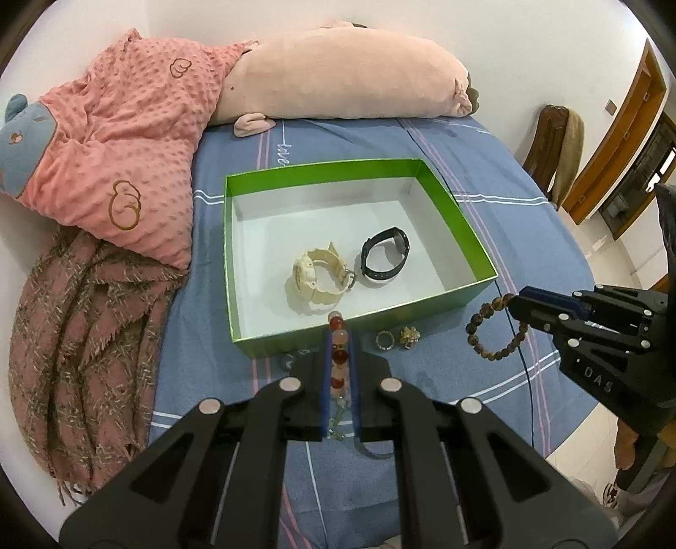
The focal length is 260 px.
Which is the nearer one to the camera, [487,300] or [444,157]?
[487,300]

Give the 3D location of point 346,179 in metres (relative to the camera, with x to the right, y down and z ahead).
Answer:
(0.011, -0.121, 0.338)

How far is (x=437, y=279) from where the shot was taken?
320 mm

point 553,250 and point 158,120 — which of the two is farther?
point 553,250

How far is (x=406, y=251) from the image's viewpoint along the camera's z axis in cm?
30.8

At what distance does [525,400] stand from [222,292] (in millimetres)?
406

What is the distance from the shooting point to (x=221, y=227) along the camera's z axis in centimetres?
32.7

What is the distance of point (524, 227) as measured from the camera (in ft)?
1.320

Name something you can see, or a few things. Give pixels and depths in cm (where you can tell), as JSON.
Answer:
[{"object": "pink dotted pillow", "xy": [126, 168], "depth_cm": 20.6}, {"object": "green box", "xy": [230, 253]}, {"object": "plaid scarf", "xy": [85, 338]}, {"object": "gold trinket", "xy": [408, 336], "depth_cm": 26.5}, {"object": "long pink plush", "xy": [347, 80], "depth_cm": 42.3}, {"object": "red-and-pink bead bracelet", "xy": [338, 338]}]

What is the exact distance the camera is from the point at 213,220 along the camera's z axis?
0.331 m

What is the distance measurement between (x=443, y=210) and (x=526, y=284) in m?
0.190

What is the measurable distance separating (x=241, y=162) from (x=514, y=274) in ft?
1.612

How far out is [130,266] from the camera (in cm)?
22.6

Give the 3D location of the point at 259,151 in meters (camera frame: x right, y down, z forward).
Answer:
(-0.142, -0.212, 0.423)

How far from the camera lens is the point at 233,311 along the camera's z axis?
0.209 metres

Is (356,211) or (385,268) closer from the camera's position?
(385,268)

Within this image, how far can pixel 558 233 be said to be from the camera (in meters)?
0.412

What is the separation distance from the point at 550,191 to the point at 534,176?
0.659 ft
